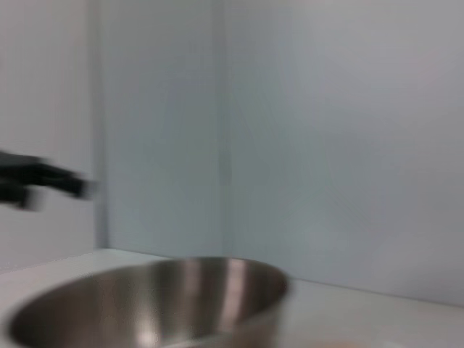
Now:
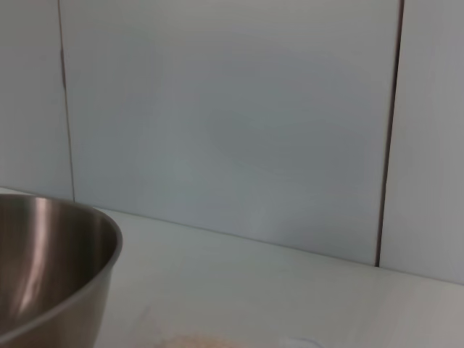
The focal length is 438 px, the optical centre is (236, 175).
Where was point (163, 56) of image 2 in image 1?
[309, 150]
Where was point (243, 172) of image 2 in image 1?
[384, 237]
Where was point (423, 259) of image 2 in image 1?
out of view
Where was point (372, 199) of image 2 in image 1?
out of view
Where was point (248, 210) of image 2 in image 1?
[391, 270]
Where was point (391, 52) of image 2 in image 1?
out of view
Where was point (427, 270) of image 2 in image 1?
out of view
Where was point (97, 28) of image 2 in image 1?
[257, 135]
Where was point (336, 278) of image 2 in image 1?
out of view
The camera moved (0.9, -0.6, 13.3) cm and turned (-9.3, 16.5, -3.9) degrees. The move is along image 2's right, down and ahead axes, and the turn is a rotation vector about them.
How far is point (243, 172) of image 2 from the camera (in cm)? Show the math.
In image 1: (384, 237)
Lens distortion: small
Corrected for the turn = (384, 237) rotated by (9.3, -16.5, 3.9) degrees = (250, 169)
Shift in x = 250 - 243 = 7 px, too small to triangulate
Estimated depth ≈ 47.2 cm
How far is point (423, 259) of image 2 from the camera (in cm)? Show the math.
In image 1: out of view, so can't triangulate
Estimated depth ≈ 40.7 cm
